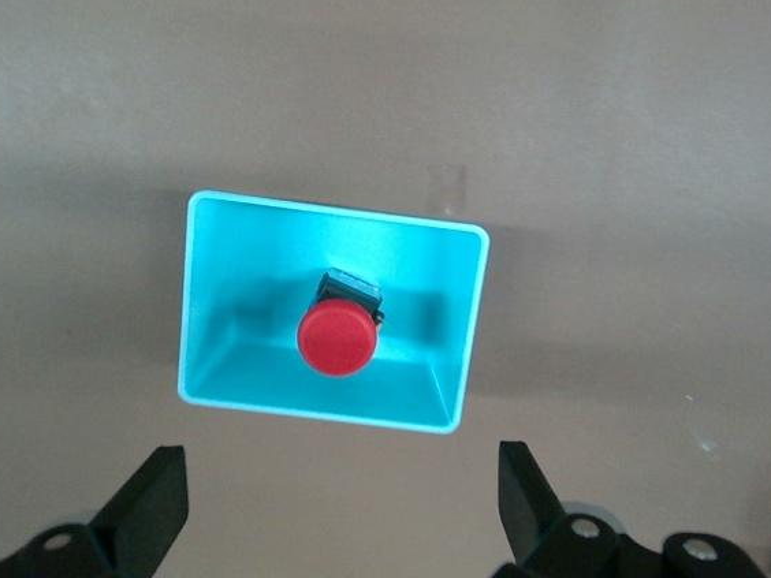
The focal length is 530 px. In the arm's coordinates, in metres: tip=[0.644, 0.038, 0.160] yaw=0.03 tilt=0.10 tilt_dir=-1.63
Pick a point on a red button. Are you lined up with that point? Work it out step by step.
Red button: at (336, 331)
Going straight down, the gripper lands at: (360, 339)
Error right in the picture ≈ -0.012 m
Error up in the picture ≈ 0.003 m
Picture right, in the arm's axes = (cos(yaw), sin(yaw)) = (cos(0.03), sin(0.03)) = (1.000, 0.030)
Picture up, in the arm's axes = (-sin(yaw), cos(yaw)) = (-0.030, 1.000)
Move = error right * picture right + error up * picture up = -0.012 * (1.000, 0.030) + 0.003 * (-0.030, 1.000) = (-0.012, 0.003) m
New position = tip + move = (0.644, 0.038) + (-0.012, 0.003) = (0.632, 0.041) m
Length of the move = sqrt((-0.012)^2 + 0.003^2) = 0.012 m
Lined up (within 0.02 m)? 0.012 < 0.02, so yes
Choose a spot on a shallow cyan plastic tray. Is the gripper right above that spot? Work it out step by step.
Shallow cyan plastic tray: at (260, 253)
Going straight down, the gripper lands at: (360, 339)
Error right in the picture ≈ -0.066 m
Error up in the picture ≈ 0.032 m
Picture right, in the arm's axes = (cos(yaw), sin(yaw)) = (cos(0.03), sin(0.03)) = (1.000, 0.030)
Picture up, in the arm's axes = (-sin(yaw), cos(yaw)) = (-0.030, 1.000)
Move = error right * picture right + error up * picture up = -0.066 * (1.000, 0.030) + 0.032 * (-0.030, 1.000) = (-0.067, 0.030) m
New position = tip + move = (0.644, 0.038) + (-0.067, 0.030) = (0.577, 0.068) m
Length of the move = sqrt((-0.067)^2 + 0.030^2) = 0.073 m
Lined up (within 0.02 m)? 0.073 >= 0.02, so no
